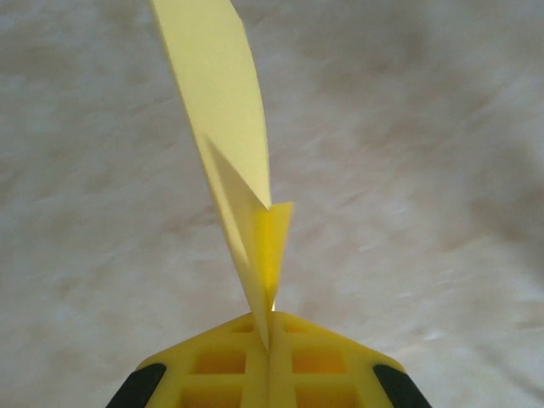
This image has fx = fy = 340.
**Question:** Is pixel (379, 322) farther from the camera than pixel (217, 341)? True or false?
**Answer:** True.

**Question:** Estimate the true distance between pixel (379, 322) and pixel (263, 34).
**Answer:** 298 mm.

**Question:** Need the farther of pixel (110, 152) and pixel (276, 376) from the camera.
**Answer:** Pixel (110, 152).

**Question:** How far is pixel (384, 263) from me, looking through this camera?
**Answer:** 308 mm.

**Question:** Is pixel (263, 34) less than 210 mm away from where the picture was taken? True or false?
**Answer:** False.

**Question:** So is pixel (412, 104) further from the camera than 200 mm, would you say? True or false?
**Answer:** True.

**Question:** distance from pixel (384, 263) to pixel (412, 104)?
**Answer:** 167 mm.

